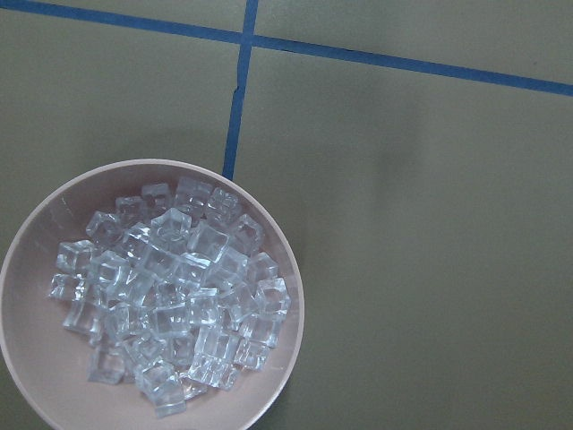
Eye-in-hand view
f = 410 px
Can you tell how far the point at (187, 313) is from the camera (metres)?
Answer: Maybe 0.317 metres.
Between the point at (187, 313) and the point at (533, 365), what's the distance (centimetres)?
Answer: About 32.1 centimetres apart.
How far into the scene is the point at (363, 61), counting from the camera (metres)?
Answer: Estimated at 0.374 metres.
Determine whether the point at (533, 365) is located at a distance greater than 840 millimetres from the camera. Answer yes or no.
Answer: no
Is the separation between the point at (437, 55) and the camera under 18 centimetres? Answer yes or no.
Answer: no
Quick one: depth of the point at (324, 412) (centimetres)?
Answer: 37.8 centimetres or so.
